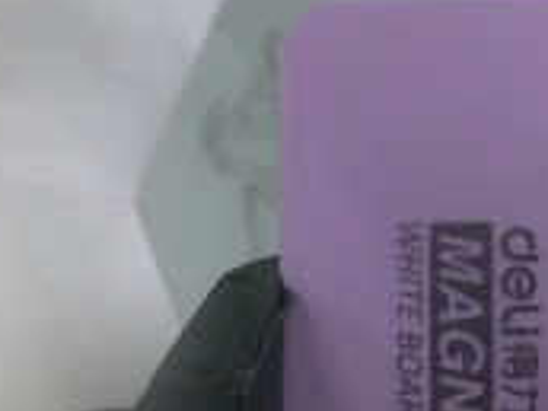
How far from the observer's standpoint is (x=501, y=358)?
8.3 cm

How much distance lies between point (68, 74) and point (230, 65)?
124mm

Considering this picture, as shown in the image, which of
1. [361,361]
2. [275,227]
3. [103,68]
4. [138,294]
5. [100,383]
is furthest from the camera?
[103,68]

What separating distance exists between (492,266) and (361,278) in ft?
0.055

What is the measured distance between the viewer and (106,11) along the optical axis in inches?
13.79

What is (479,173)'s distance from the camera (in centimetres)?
8.6

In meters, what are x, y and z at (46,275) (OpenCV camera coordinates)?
(-0.071, 0.023, 0.236)

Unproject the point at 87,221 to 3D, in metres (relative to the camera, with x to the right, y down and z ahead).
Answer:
(-0.062, 0.006, 0.254)

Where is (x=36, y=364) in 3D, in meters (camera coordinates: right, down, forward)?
(-0.068, 0.047, 0.213)

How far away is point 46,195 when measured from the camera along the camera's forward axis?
261mm

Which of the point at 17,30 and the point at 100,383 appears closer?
the point at 100,383

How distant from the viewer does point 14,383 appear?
20.8 cm

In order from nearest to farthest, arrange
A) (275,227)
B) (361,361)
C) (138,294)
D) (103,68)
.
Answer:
(361,361) < (275,227) < (138,294) < (103,68)

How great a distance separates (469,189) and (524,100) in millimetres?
13

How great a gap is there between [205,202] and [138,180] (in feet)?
0.196

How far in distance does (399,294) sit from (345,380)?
0.013 metres

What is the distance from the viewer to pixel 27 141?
0.919 feet

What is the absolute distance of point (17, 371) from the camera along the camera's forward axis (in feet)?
0.691

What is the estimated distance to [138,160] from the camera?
27.8cm

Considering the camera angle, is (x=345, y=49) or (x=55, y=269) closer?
(x=345, y=49)

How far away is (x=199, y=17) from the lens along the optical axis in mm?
355

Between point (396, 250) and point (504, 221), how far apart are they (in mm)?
14

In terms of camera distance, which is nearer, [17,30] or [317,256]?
[317,256]
